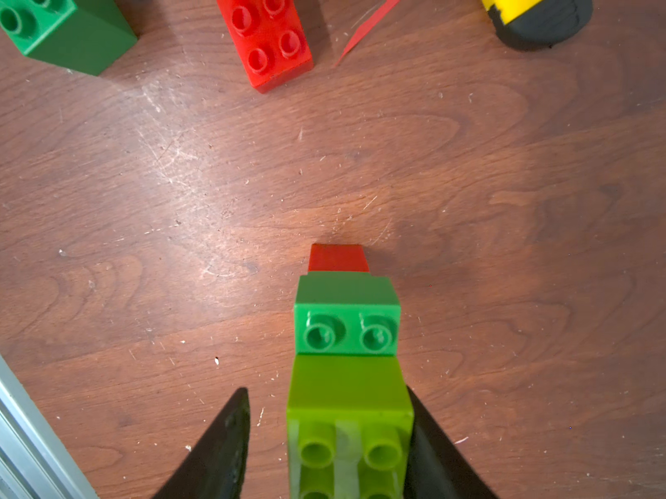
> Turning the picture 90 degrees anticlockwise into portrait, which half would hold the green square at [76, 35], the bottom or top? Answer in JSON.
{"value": "bottom"}
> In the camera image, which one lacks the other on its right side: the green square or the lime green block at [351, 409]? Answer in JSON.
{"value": "the lime green block"}
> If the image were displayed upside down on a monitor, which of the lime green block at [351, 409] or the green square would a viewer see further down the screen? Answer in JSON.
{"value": "the green square"}
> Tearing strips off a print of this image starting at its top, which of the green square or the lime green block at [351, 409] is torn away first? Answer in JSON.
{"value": "the green square"}
